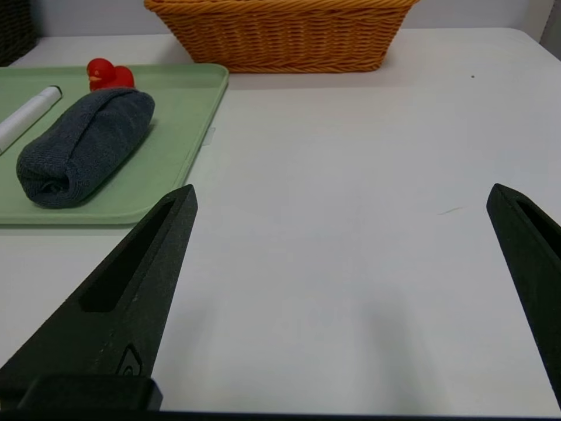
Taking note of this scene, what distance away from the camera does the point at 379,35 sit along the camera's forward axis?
0.399 m

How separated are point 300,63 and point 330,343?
1.129ft

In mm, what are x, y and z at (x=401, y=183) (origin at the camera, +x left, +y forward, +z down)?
(-92, 282, -21)

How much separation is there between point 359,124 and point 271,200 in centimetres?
13.1

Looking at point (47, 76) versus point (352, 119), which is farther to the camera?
point (47, 76)

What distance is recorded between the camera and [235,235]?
0.256 meters

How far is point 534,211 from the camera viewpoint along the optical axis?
96 millimetres

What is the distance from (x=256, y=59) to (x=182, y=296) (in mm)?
316

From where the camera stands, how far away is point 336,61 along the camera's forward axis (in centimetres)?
43.1

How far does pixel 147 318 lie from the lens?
84 millimetres

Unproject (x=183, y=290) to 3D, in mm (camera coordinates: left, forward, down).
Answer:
(56, 225, 47)

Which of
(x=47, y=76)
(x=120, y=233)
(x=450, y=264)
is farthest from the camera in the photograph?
(x=47, y=76)

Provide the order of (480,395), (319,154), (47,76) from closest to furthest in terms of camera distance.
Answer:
(480,395) → (319,154) → (47,76)

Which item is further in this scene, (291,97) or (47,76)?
(47,76)

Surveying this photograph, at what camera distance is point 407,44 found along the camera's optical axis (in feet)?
1.624

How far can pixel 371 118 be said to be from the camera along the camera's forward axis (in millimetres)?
357

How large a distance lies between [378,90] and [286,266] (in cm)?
25.6

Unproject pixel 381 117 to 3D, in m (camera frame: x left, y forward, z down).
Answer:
(-0.097, 0.358, -0.089)

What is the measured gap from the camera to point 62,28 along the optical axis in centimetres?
60.4

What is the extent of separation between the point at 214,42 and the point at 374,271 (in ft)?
1.080

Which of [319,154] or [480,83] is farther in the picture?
[480,83]

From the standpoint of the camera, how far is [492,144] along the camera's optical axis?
1.021 feet

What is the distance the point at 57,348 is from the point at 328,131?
1.005 ft
